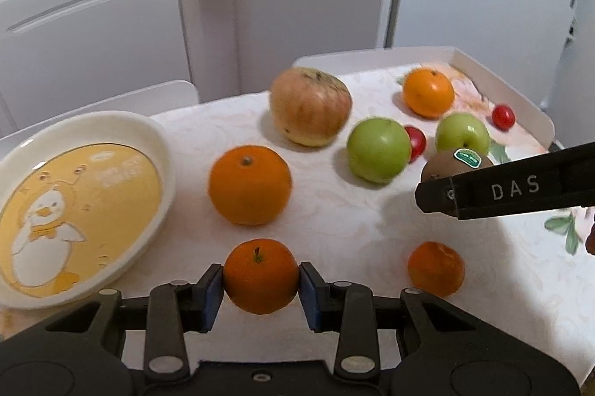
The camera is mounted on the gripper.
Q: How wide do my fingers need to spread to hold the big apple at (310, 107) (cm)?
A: approximately 6.9 centimetres
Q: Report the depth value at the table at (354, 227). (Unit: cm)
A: approximately 22.8 centimetres
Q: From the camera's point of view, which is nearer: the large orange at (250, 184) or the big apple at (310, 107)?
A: the large orange
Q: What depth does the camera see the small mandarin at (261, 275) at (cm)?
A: approximately 13.2 centimetres
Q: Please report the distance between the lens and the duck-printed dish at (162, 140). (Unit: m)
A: approximately 0.248 metres
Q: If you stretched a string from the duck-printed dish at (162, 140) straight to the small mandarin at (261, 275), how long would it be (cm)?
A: approximately 16.1 centimetres
